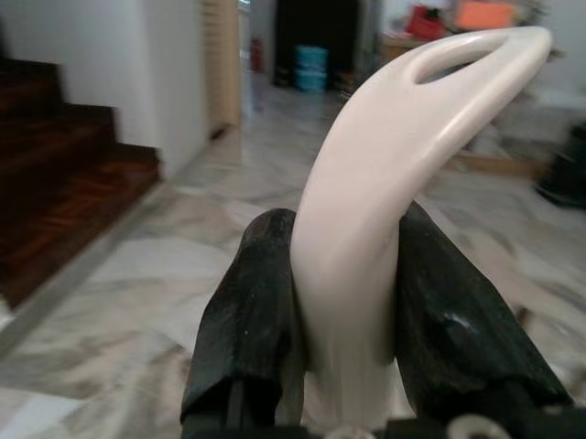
Query: Work out how far the surface at (x=500, y=383) is from the camera's viewpoint. Measure in cm. Digits only.
Result: 8.3
Query: i need the depth for the surface at (x=370, y=375)
Measure in cm. Digits only.
Result: 7.4
Query: farther from camera: the surface at (x=298, y=314) or the surface at (x=23, y=416)?
Result: surface at (x=23, y=416)
